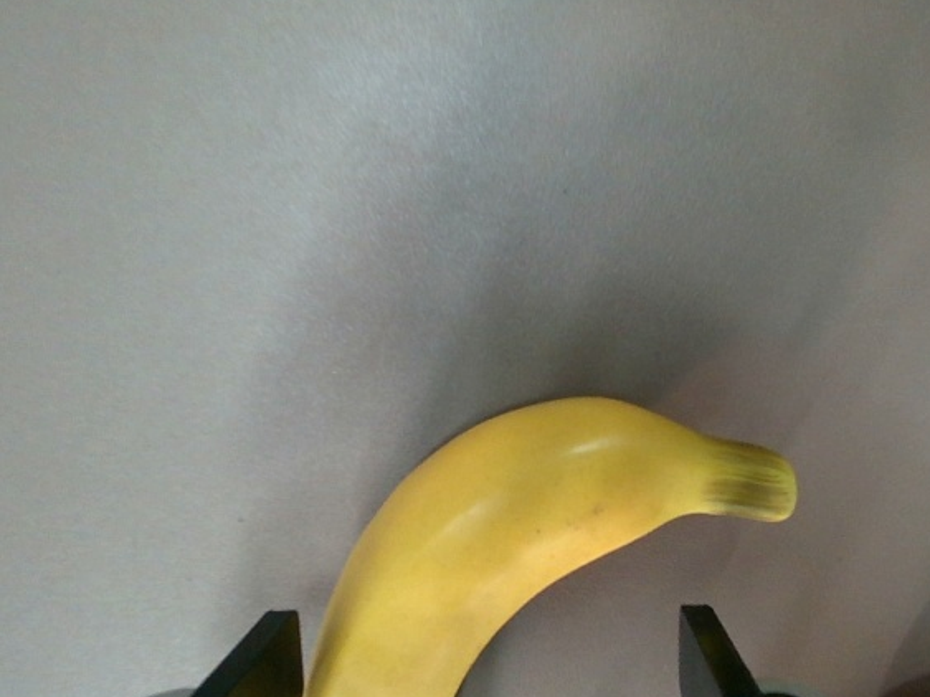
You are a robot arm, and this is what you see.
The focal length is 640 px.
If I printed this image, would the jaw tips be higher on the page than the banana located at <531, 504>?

no

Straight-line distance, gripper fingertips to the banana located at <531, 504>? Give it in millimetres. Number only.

47

